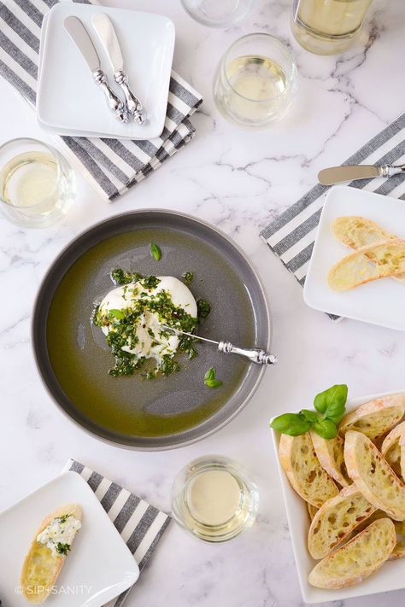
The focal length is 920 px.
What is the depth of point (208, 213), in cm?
108.5
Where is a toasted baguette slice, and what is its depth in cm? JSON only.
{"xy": [356, 557], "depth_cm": 96.3}
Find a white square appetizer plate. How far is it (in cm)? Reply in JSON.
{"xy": [79, 86], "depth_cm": 105.6}
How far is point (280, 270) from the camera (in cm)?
107.2
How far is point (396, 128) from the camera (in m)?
1.077
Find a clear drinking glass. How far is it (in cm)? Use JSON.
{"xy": [255, 81], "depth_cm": 109.1}
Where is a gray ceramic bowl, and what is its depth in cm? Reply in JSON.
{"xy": [92, 357], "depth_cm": 104.0}
